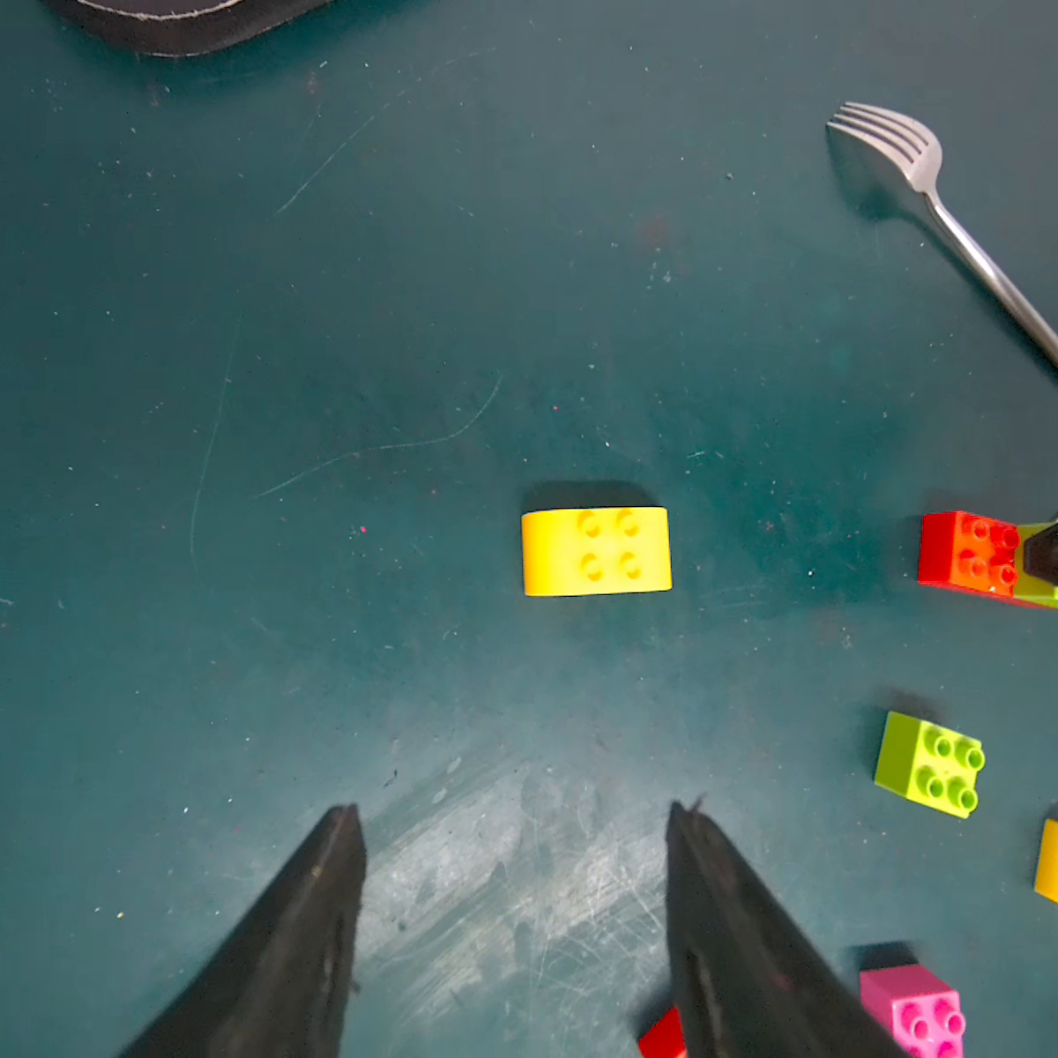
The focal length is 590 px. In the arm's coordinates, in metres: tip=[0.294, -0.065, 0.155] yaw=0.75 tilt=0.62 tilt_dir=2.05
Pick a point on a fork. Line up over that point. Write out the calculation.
Fork: at (884, 130)
Going straight down, the gripper lands at: (449, 695)
Offset right in the image ≈ 0.209 m
Offset up in the image ≈ 0.249 m
Image right, in the arm's axes = (cos(yaw), sin(yaw)) = (cos(0.75), sin(0.75)) = (0.732, 0.682)
Image up, in the arm's axes = (-sin(yaw), cos(yaw)) = (-0.682, 0.732)
Move = offset right · image right + offset up · image up = 0.209 · (0.732, 0.682) + 0.249 · (-0.682, 0.732) = (-0.017, 0.325) m
Target = tip + move = (0.294, -0.065) + (-0.017, 0.325) = (0.277, 0.260) m
Distance to move = √((-0.017)² + 0.325²) = 0.325 m
Lined up before moving (within 0.02 m)? 0.325 ≥ 0.02, so no
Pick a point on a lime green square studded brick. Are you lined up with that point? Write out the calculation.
Lime green square studded brick: at (931, 762)
Going straight down, the gripper lands at: (449, 695)
Offset right in the image ≈ 0.203 m
Offset up in the image ≈ -0.030 m
Image right, in the arm's axes = (cos(yaw), sin(yaw)) = (cos(0.75), sin(0.75)) = (0.732, 0.682)
Image up, in the arm's axes = (-sin(yaw), cos(yaw)) = (-0.682, 0.732)
Move = offset right · image right + offset up · image up = 0.203 · (0.732, 0.682) + (-0.030) · (-0.682, 0.732) = (0.169, 0.116) m
Target = tip + move = (0.294, -0.065) + (0.169, 0.116) = (0.463, 0.051) m
Distance to move = √(0.169² + 0.116²) = 0.205 m
Lined up (within 0.02 m)? 0.205 ≥ 0.02, so no
